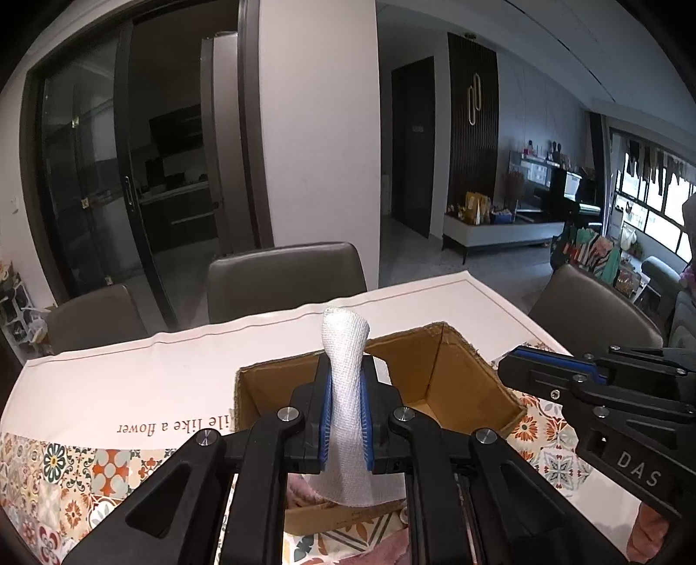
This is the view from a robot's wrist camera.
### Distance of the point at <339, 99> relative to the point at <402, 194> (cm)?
230.8

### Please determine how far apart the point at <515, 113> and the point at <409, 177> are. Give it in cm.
157.1

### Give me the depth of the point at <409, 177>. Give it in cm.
292.3

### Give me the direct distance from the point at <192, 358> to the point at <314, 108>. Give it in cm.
115.1

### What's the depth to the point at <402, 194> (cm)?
317.3

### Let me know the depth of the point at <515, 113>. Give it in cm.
198.2

